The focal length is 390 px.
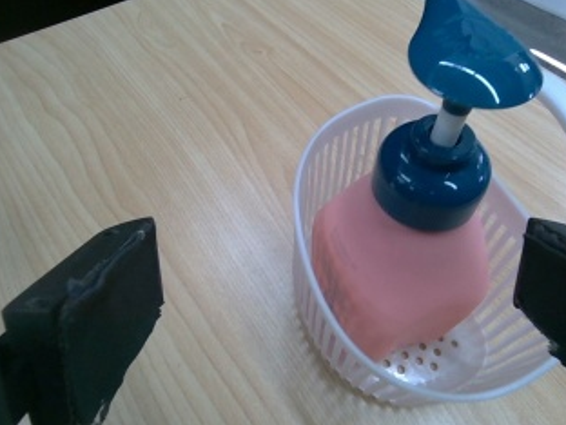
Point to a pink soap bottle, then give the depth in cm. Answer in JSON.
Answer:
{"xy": [400, 273], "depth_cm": 14.4}

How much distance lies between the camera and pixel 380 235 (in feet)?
0.466

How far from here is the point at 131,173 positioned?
0.983ft

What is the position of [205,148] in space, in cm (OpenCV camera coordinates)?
(-6.0, -5.0, 31.1)

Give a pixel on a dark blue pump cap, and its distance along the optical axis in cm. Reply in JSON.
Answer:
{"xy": [470, 55], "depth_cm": 9.9}

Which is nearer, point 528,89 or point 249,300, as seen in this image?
point 528,89

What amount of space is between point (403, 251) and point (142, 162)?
0.755ft

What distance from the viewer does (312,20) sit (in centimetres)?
40.7

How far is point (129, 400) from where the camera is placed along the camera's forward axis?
0.212 metres

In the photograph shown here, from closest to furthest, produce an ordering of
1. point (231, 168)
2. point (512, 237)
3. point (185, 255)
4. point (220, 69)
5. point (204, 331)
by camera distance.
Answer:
point (512, 237) → point (204, 331) → point (185, 255) → point (231, 168) → point (220, 69)

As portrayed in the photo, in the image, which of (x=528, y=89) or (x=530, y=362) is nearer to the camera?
(x=528, y=89)

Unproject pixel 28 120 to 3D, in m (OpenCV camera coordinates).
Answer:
(-0.212, -0.076, 0.336)

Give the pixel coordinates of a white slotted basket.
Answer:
(329,333)

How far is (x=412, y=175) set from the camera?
0.124 meters

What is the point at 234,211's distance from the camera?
0.910 feet

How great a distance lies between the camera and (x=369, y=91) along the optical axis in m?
0.343

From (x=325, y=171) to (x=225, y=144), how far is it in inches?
5.11

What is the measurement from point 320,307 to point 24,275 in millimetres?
210

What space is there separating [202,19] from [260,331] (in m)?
0.335

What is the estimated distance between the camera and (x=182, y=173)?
0.978 feet
